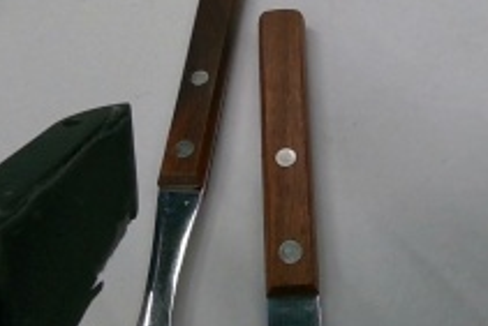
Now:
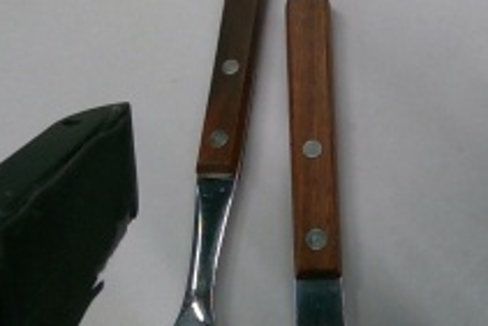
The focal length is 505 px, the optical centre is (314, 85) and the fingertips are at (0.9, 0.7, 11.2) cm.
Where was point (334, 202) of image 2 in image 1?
[310, 214]
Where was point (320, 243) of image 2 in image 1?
[294, 257]
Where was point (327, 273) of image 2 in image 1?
[302, 290]
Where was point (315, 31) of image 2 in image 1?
[289, 43]
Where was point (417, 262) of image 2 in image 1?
[401, 279]
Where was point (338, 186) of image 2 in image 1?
[314, 199]
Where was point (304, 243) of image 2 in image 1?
[276, 257]
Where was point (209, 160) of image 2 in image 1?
[173, 171]
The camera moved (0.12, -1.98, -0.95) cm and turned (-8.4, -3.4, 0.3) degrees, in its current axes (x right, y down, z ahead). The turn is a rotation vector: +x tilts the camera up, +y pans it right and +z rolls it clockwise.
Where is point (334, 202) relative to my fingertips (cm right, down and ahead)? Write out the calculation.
In image 1: (310, 214)
Lens distortion: small
Without the rotation = (310, 214) rotated by (8.4, 3.4, -0.3) degrees = (340, 137)
Disparity in y = 137 - 202 = -65 px
Pixels from centre = 137 - 85 = 52 px
Depth = (focal length · move down - pixels from centre · move ahead) / disparity = (505 · (-1.98) - 52 · (-0.95)) / (-65) = (-999.9 - (-49.4)) / (-65) = -950.5 / (-65) = 14.6 cm
Right of the camera = (x - centre x) · depth / focal length = (334 - 314) · 14.6 / 505 = 0.6 cm
Down from the camera = (y - centre y) · depth / focal length = (202 - 85) · 14.6 / 505 = 3.4 cm
From the fingertips = (right, down, depth) - fingertips = (0.6, 3.4, 14.6) - (0.9, 0.7, 11.2) = (-0.3, 2.7, 3.4) cm
Between the fingers? no
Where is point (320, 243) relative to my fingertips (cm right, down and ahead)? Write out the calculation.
In image 1: (294, 257)
Lens distortion: small
Without the rotation = (294, 257) rotated by (8.4, 3.4, -0.3) degrees = (325, 178)
Disparity in y = 178 - 243 = -65 px
Pixels from centre = 178 - 85 = 93 px
Depth = (focal length · move down - pixels from centre · move ahead) / disparity = (505 · (-1.98) - 93 · (-0.95)) / (-65) = (-999.9 - (-88.35)) / (-65) = -911.55 / (-65) = 14.0 cm
Right of the camera = (x - centre x) · depth / focal length = (320 - 314) · 14.0 / 505 = 0.2 cm
Down from the camera = (y - centre y) · depth / focal length = (243 - 85) · 14.0 / 505 = 4.4 cm
From the fingertips = (right, down, depth) - fingertips = (0.2, 4.4, 14.0) - (0.9, 0.7, 11.2) = (-0.7, 3.7, 2.8) cm
Between the fingers? no
